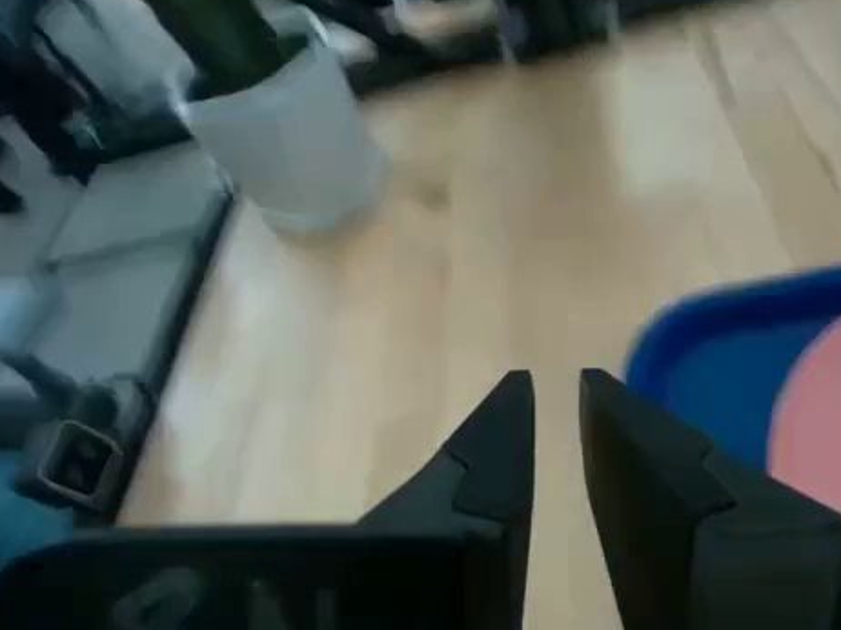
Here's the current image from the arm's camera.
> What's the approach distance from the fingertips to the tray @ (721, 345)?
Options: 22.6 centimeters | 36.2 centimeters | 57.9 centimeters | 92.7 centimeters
22.6 centimeters
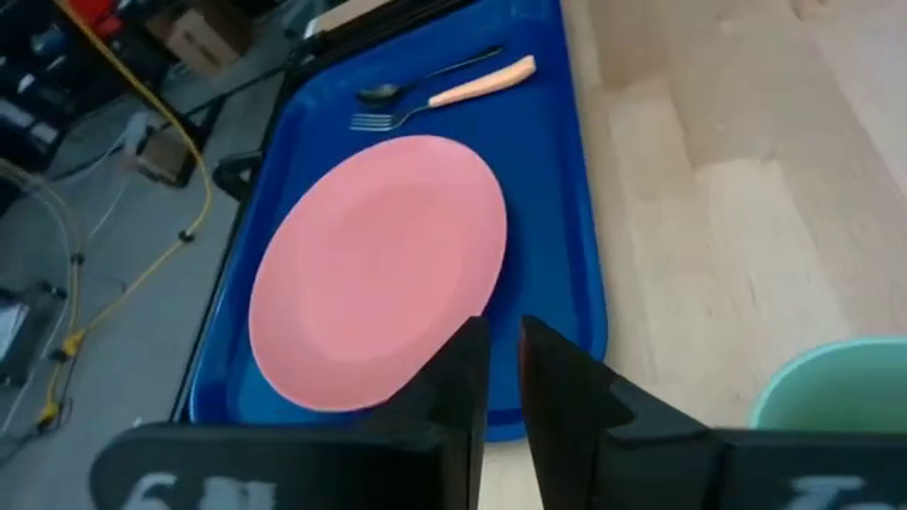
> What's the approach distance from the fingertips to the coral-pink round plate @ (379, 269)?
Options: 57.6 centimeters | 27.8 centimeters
27.8 centimeters
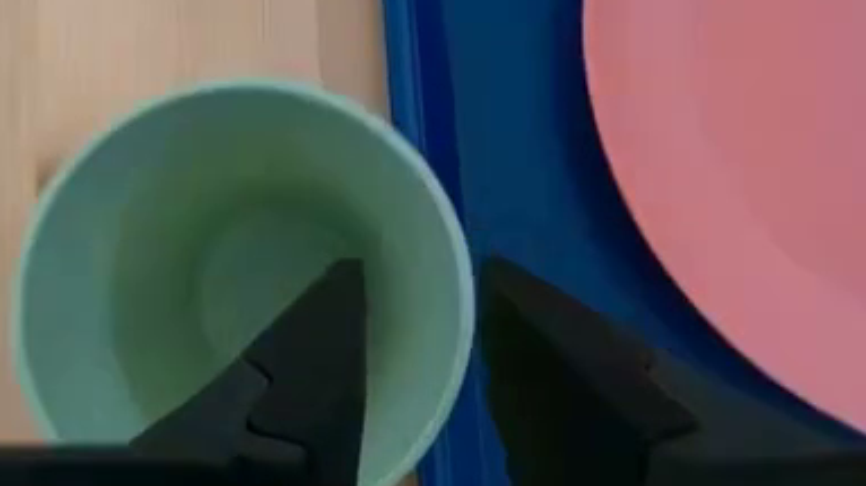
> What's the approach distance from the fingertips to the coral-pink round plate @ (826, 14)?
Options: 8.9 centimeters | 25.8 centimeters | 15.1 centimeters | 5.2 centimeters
15.1 centimeters
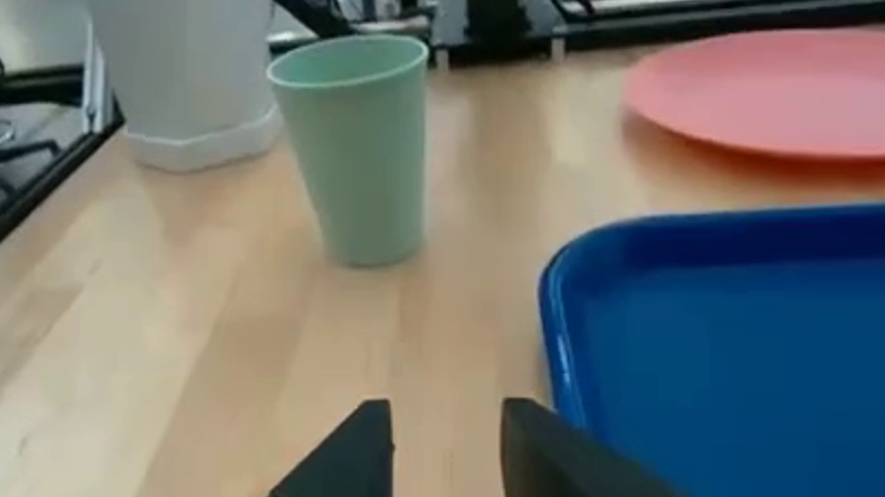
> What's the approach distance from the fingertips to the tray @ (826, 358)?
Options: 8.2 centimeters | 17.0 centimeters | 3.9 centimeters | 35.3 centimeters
17.0 centimeters
